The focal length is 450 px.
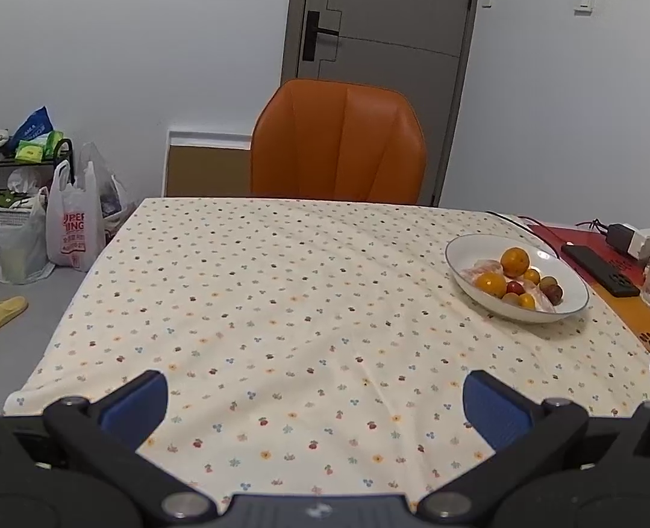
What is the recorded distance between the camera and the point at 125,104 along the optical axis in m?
1.861

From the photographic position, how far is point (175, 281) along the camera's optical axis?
0.508m

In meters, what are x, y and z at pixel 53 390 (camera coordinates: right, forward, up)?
(-0.233, 0.323, -0.109)

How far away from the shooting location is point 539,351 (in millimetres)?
467

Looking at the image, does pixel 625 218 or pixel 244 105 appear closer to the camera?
pixel 625 218

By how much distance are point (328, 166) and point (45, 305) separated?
1.242 m

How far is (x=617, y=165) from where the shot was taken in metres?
1.093

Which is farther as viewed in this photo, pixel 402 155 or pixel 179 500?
pixel 402 155

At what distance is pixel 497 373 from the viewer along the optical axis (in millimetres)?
425

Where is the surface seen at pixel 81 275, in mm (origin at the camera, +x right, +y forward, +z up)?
(-1072, 1769, -49)

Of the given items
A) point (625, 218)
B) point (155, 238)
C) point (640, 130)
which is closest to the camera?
point (155, 238)

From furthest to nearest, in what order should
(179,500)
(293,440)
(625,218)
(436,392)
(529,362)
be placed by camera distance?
(625,218) → (529,362) → (436,392) → (293,440) → (179,500)

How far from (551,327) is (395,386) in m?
0.249

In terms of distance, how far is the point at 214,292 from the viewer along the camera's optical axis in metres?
0.497

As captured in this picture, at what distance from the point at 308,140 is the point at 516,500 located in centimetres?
123.2

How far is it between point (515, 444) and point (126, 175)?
2.244 m

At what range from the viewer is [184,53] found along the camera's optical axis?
71.12 inches

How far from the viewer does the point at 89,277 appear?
1.602ft

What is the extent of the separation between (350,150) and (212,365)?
0.970m

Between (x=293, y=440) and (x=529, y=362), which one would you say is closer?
(x=293, y=440)

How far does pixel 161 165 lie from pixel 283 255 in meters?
1.681

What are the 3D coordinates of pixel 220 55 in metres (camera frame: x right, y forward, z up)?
(-0.473, 1.842, 0.952)

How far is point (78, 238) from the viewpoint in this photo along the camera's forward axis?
5.670ft
